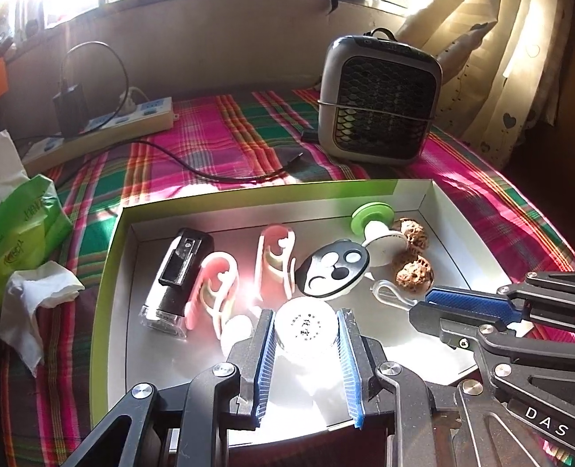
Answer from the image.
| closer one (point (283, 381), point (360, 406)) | point (360, 406) |
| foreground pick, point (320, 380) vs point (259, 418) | point (259, 418) |
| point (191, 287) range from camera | 14 centimetres |
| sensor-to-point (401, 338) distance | 14 centimetres |
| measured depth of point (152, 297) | 13 centimetres |
